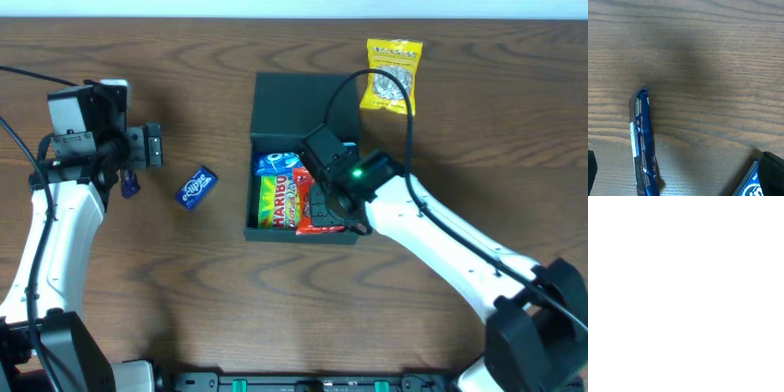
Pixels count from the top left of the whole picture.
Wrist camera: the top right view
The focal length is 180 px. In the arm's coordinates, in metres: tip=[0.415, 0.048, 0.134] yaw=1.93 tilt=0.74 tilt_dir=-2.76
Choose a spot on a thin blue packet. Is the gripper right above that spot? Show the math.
Thin blue packet: pixel (642, 141)
Going straight down, the gripper lands at: (676, 154)
Error right in the image: about -0.039 m
Error up in the image: about 0.015 m
Image right, in the arm's axes = (cos(yaw), sin(yaw)) = (cos(1.93), sin(1.93)) = (-0.352, 0.936)
Image up, in the arm's axes = (-sin(yaw), cos(yaw)) = (-0.936, -0.352)
Move = error right * image right + error up * image up = -0.039 * (-0.352, 0.936) + 0.015 * (-0.936, -0.352) = (0.000, -0.042) m
Goal = tip + move = (0.415, 0.048) + (0.000, -0.042) = (0.415, 0.006) m
Length of the move = sqrt(0.000^2 + (-0.042)^2) = 0.042 m
Lined up (within 0.02 m)? 0.042 >= 0.02, so no
